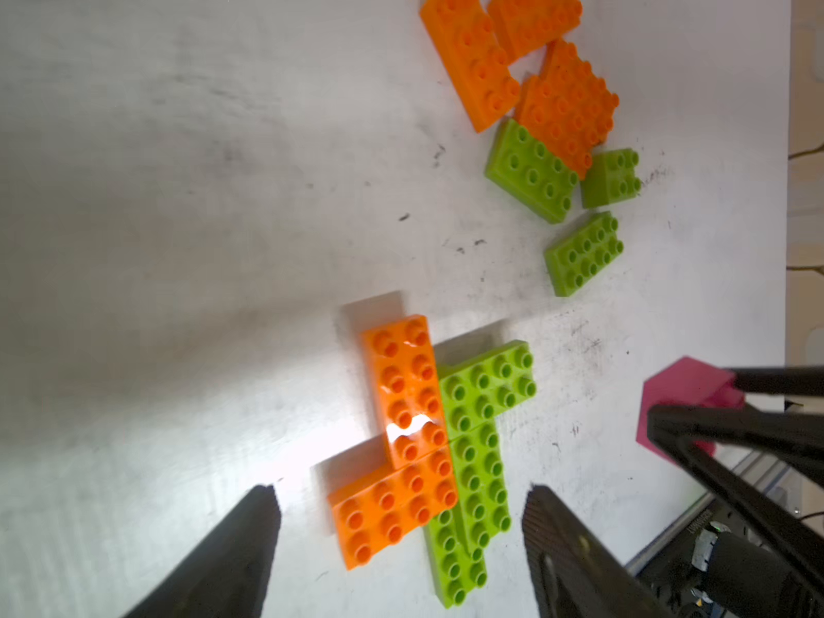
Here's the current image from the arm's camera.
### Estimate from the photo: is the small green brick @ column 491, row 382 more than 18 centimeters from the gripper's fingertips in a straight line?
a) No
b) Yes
a) No

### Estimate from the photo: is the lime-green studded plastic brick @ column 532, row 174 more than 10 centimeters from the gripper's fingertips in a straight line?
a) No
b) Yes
b) Yes

